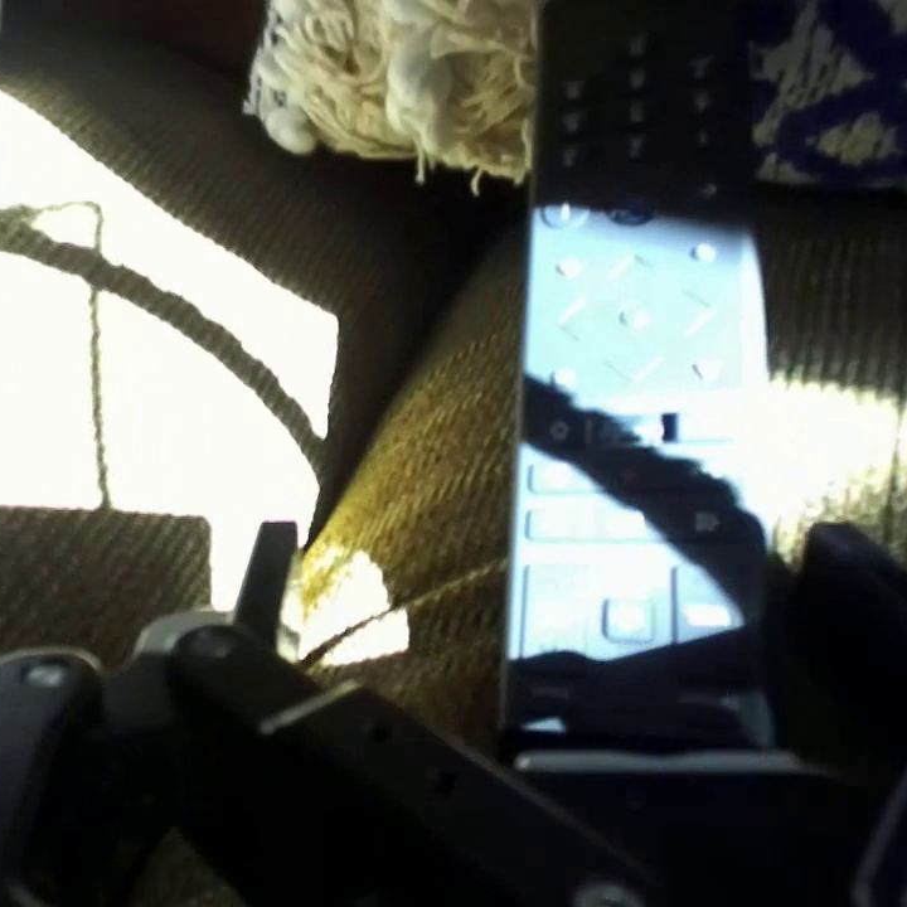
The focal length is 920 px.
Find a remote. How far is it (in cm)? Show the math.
Position in the image: (641, 546)
Edges: (522, 376), (767, 374)
Size in the image = √((767 - 522)² + (376 - 374)²) = 245 px
Actual size ≈ 4.4 cm
Distance from the camera = focal length × actual size / size in the image = 920 × 4.4 / 245 = 16.5 cm
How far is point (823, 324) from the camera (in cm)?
20.4
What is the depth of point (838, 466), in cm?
17.4
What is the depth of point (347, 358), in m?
0.271
